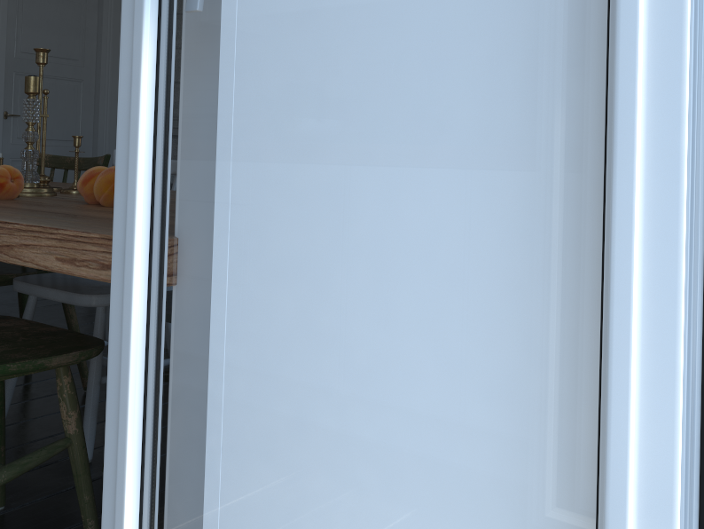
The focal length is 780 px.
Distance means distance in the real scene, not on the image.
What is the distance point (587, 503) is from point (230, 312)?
7769mm

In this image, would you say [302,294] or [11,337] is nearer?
[11,337]

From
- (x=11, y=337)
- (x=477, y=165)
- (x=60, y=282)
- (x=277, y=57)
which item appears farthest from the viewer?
(x=477, y=165)

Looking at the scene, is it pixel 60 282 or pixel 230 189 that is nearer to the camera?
pixel 60 282

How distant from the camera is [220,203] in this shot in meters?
15.7

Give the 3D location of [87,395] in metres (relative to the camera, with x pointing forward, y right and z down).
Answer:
(2.16, -0.72, 0.35)

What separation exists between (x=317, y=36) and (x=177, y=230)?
4.94m

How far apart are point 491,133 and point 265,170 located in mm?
4921

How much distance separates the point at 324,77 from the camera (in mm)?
16146

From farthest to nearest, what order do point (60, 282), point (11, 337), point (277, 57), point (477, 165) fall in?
point (477, 165), point (277, 57), point (60, 282), point (11, 337)

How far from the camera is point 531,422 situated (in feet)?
54.1

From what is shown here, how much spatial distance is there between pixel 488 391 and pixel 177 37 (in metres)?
9.76

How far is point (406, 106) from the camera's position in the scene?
1655 centimetres

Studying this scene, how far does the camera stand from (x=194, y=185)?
1543 centimetres

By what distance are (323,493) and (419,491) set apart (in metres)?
1.91

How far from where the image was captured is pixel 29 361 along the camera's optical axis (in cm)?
144

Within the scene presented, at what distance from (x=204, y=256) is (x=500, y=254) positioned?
6.21m

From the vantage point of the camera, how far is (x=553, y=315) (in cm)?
1674

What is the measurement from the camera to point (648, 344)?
0.51 m

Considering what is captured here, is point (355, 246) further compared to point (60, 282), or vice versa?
point (355, 246)

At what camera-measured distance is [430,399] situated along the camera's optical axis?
16.6 m

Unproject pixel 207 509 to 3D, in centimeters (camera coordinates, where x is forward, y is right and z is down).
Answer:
(1477, -260, 433)

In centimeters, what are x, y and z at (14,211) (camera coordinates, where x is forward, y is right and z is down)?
(135, -59, -9)
